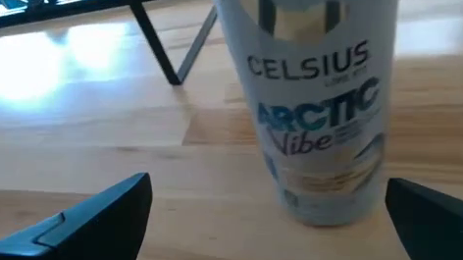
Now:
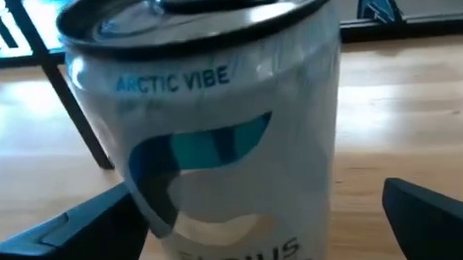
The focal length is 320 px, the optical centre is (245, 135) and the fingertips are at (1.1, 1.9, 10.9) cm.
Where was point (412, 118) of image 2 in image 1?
out of view
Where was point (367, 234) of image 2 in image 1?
[426, 123]
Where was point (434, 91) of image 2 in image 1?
out of view
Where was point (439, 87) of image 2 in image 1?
out of view
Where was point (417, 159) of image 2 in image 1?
out of view
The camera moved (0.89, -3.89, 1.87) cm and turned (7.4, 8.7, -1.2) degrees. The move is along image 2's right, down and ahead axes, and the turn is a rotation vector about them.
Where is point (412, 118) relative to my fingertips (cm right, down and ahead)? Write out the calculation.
Match in image 1: out of view, so can't triangulate
Estimated depth ~ 26.9 cm
Right of the camera = (x - centre x) * depth / focal length = (412 - 245) * 26.9 / 320 = 14.0 cm
Down from the camera = (y - centre y) * depth / focal length = (118 - 135) * 26.9 / 320 = -1.4 cm
From the fingertips = (right, down, depth) - fingertips = (14.0, -1.4, 26.9) - (1.1, 1.9, 10.9) = (12.9, -3.3, 16.0) cm
Between the fingers? no
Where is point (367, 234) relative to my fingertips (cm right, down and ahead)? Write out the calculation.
Match in image 1: (426, 123)
Lens distortion: small
Without the rotation = (426, 123) rotated by (-7.4, -8.7, 1.2) degrees = (367, 167)
Shift in y = 167 - 234 = -67 px
Pixels from centre = 167 - 135 = 32 px
Depth = (focal length * move down - pixels from centre * move ahead) / shift = (320 * (-3.89) - 32 * 1.87) / (-67) = (-1244.8 - 59.84) / (-67) = -1304.64 / (-67) = 19.5 cm
Right of the camera = (x - centre x) * depth / focal length = (367 - 245) * 19.5 / 320 = 7.4 cm
Down from the camera = (y - centre y) * depth / focal length = (234 - 135) * 19.5 / 320 = 6.0 cm
From the fingertips = (right, down, depth) - fingertips = (7.4, 6.0, 19.5) - (1.1, 1.9, 10.9) = (6.3, 4.1, 8.6) cm
Between the fingers? no
